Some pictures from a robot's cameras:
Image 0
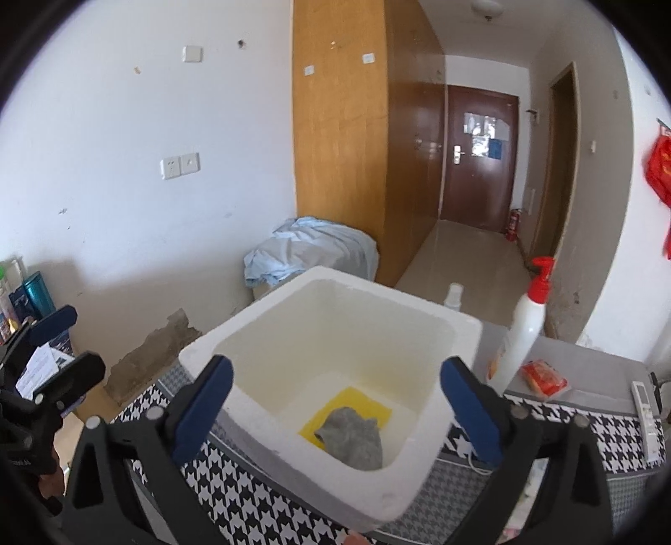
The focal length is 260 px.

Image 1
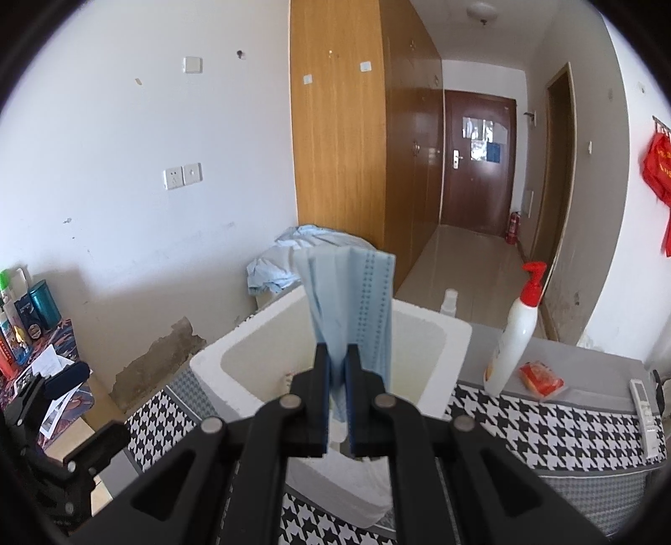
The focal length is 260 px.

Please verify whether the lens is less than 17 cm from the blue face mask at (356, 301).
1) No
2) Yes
2) Yes

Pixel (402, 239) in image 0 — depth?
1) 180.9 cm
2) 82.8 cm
1) 180.9 cm

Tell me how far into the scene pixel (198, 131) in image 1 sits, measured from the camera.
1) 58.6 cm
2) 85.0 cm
2) 85.0 cm

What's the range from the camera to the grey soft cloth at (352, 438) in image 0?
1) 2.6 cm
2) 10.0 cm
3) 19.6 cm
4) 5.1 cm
3) 19.6 cm

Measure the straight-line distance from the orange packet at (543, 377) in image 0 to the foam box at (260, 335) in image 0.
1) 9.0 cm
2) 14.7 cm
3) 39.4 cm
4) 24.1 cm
3) 39.4 cm

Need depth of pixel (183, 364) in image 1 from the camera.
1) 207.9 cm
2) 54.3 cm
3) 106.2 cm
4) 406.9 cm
3) 106.2 cm

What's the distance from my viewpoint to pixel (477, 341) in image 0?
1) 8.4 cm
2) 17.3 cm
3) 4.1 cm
2) 17.3 cm

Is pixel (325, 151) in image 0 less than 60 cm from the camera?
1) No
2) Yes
1) No

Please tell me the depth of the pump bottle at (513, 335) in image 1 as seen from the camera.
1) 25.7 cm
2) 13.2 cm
1) 25.7 cm

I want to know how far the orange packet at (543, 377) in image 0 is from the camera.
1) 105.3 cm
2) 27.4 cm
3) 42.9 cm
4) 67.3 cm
2) 27.4 cm

